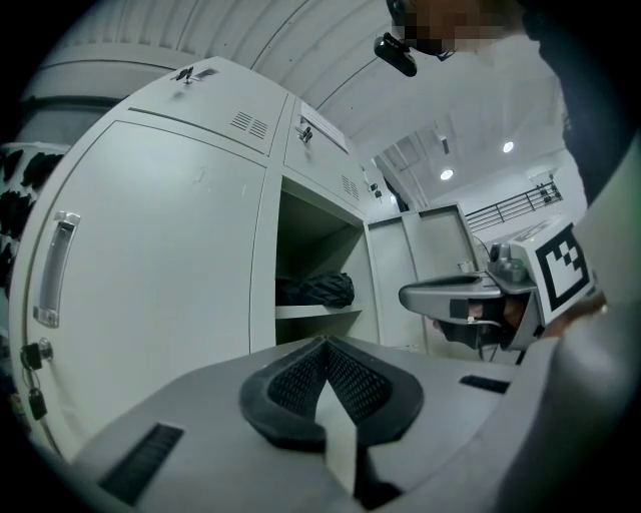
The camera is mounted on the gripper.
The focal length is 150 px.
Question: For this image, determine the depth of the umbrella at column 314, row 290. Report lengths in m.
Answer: about 0.286 m

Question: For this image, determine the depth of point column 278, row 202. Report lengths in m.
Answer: about 0.215 m

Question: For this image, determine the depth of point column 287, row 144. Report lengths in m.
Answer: about 0.271 m

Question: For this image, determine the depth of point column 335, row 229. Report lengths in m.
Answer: about 0.461 m

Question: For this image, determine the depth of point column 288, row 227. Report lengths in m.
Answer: about 0.406 m

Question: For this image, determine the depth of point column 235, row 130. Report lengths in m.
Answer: about 0.190 m

